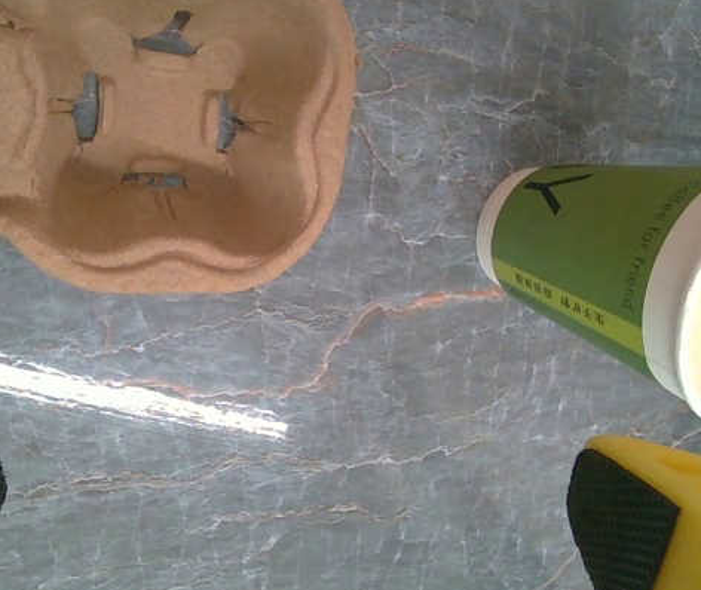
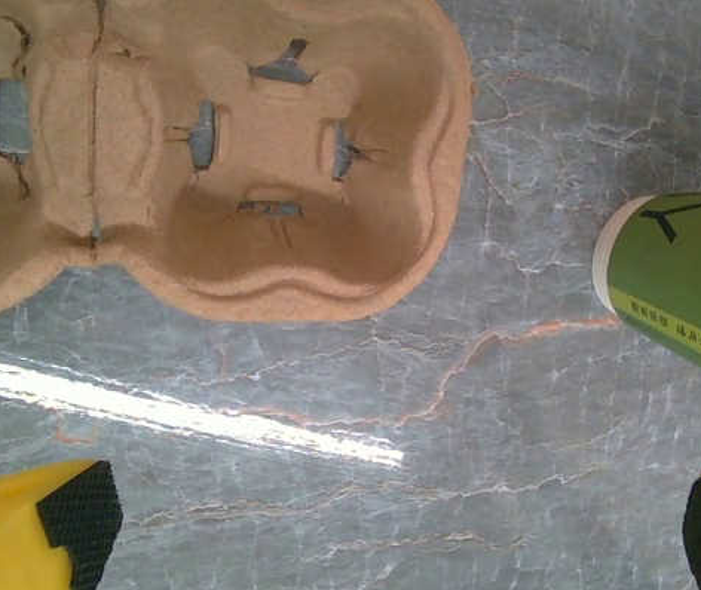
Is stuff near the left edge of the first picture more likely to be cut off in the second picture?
no
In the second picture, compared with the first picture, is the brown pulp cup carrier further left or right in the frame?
right
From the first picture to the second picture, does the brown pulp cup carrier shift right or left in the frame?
right
